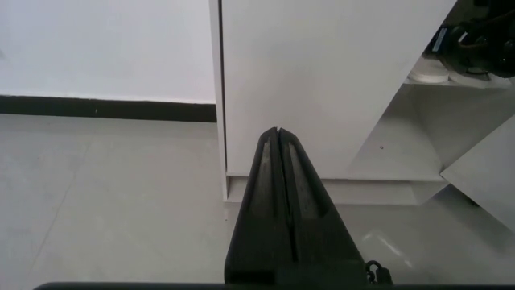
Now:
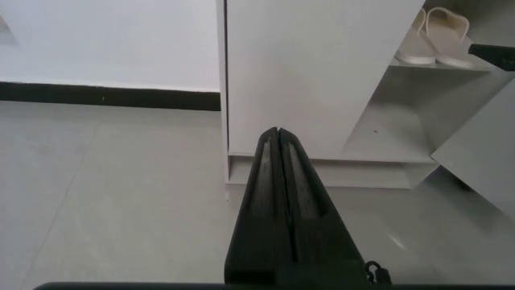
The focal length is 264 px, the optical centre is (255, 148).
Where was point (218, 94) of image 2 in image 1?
[215, 105]
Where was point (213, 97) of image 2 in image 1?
[211, 108]
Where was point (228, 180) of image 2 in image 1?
[227, 198]
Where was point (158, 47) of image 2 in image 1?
[153, 58]
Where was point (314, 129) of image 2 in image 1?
[317, 150]
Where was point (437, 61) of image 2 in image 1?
[450, 79]
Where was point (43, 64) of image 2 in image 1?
[33, 76]
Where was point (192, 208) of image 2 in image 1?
[189, 228]
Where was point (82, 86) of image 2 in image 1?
[75, 98]
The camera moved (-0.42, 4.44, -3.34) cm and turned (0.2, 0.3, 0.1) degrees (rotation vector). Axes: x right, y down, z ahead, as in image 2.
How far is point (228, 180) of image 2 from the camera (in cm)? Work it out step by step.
Same point in image 1: (227, 198)
Lens distortion: small
Without the rotation = (227, 198) rotated by (-0.2, -0.3, -0.1) degrees = (226, 199)
Parallax in y = 199 − 180 = 19 px
Pixels from centre = 199 − 148 = 51 px
Depth = (focal length × move down − pixels from centre × move ahead) / parallax = (264 × 4.44 − 51 × (-3.34)) / 19 = (1172.16 − (-170.34)) / 19 = 1342.5 / 19 = 70.7 cm
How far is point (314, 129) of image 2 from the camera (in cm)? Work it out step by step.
Same point in image 1: (317, 150)
Lens distortion: small
Without the rotation = (317, 150) rotated by (-0.2, -0.3, -0.1) degrees = (316, 151)
Parallax in y = 151 − 129 = 22 px
Pixels from centre = 151 − 148 = 3 px
Depth = (focal length × move down − pixels from centre × move ahead) / parallax = (264 × 4.44 − 3 × (-3.34)) / 22 = (1172.16 − (-10.02)) / 22 = 1182.18 / 22 = 53.7 cm
